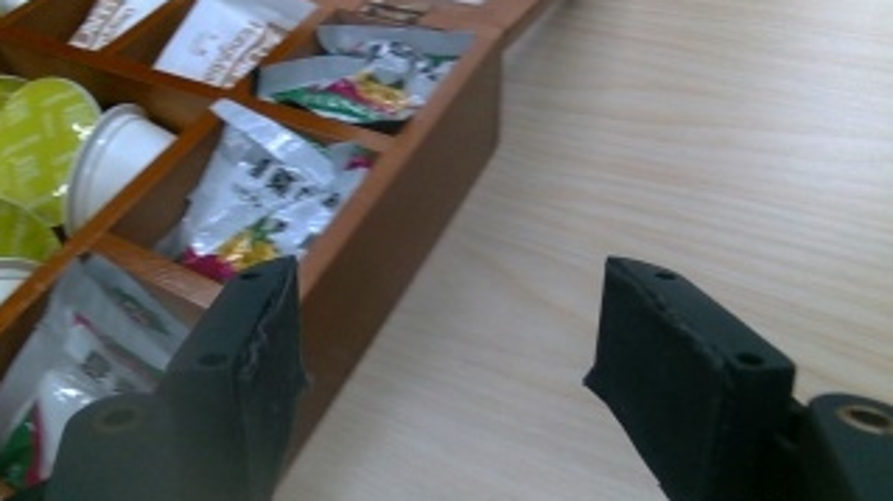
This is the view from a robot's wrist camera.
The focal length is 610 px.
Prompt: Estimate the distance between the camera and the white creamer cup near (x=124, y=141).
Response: Around 19 centimetres.

